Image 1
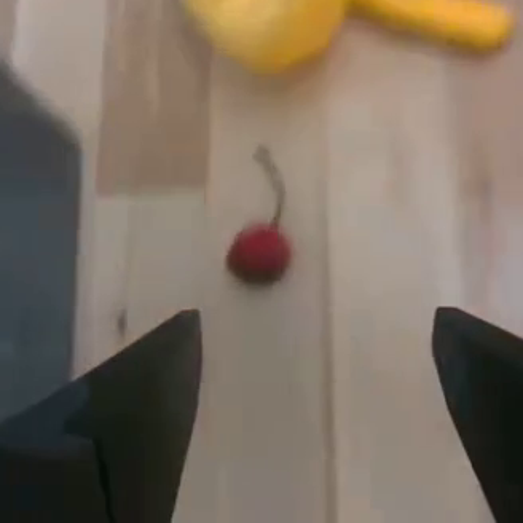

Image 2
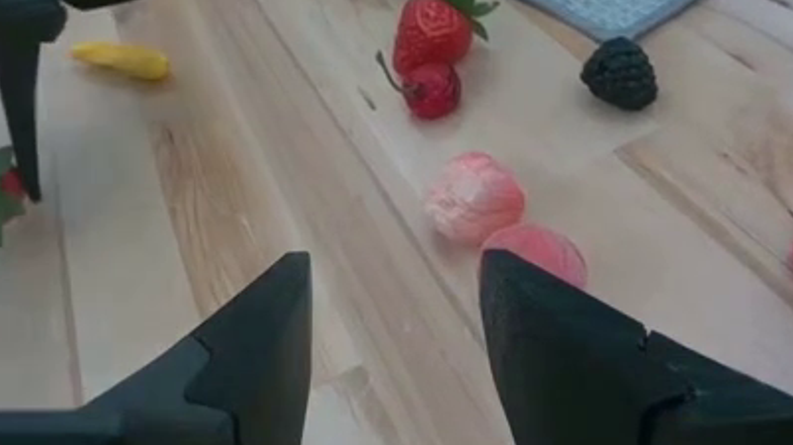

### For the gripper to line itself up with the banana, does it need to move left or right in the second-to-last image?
Right.

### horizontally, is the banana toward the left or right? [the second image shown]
Left.

